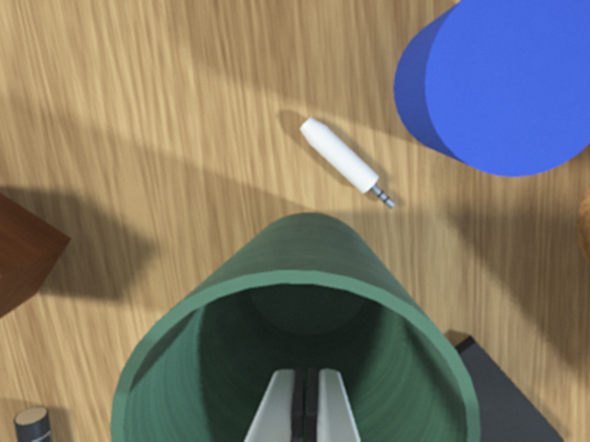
how far r the fingers from point x=139, y=335
Roughly is fine. It measures 133 mm.
Does the plug lie on the left-hand or right-hand side of the gripper? Going by the photo, right.
how far in front of the tool tip is the cup, along the approach
Roughly is fine. 92 mm ahead.
